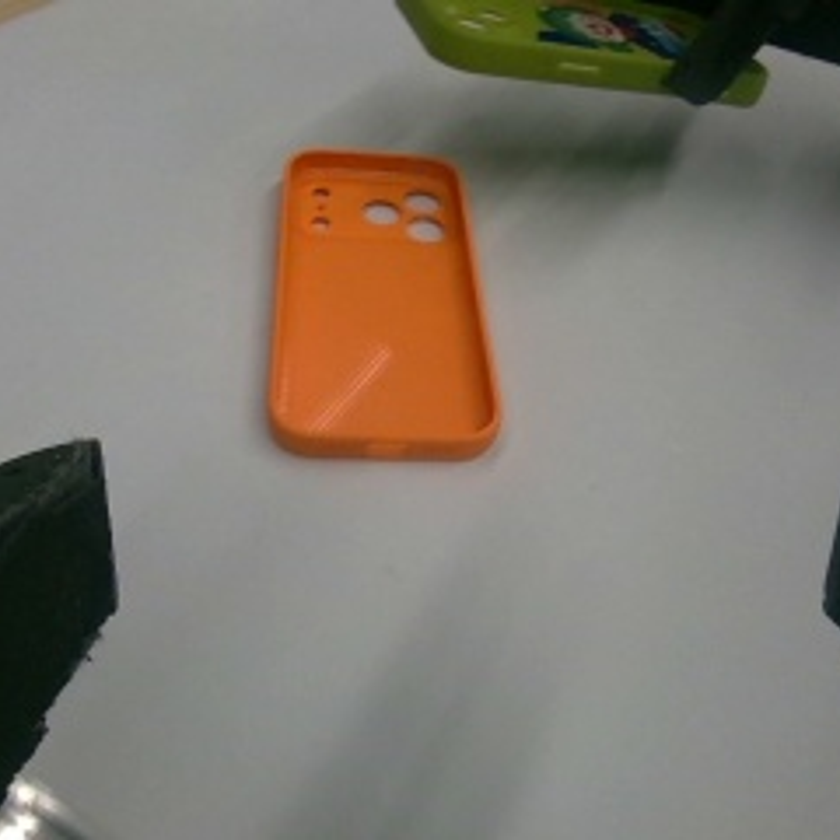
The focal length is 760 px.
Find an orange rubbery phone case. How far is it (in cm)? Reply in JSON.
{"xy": [383, 369], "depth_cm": 26.4}
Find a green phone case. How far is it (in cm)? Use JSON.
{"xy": [596, 43], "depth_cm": 29.6}
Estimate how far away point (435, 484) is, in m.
0.24
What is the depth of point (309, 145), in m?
0.35
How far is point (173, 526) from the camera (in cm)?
21.8
